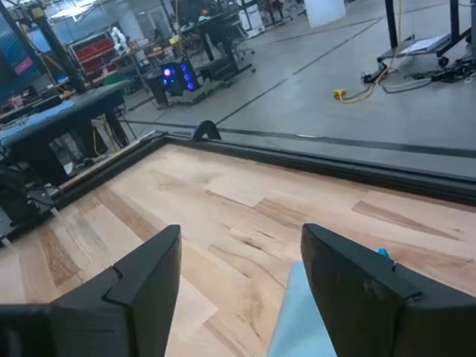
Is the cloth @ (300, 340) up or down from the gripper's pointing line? Down
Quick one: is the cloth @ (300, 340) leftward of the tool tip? No
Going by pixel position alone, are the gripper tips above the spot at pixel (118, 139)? No
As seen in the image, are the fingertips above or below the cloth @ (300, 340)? Above
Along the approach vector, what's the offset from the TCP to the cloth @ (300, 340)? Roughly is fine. About 9 cm
